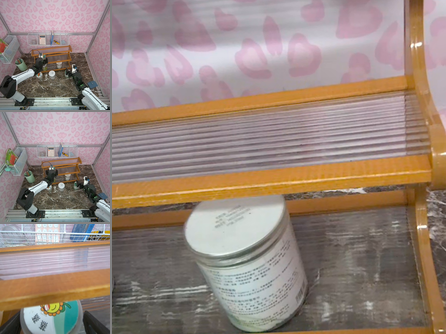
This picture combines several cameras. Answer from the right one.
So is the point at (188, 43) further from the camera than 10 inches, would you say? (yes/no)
yes

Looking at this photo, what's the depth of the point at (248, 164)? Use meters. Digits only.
0.274

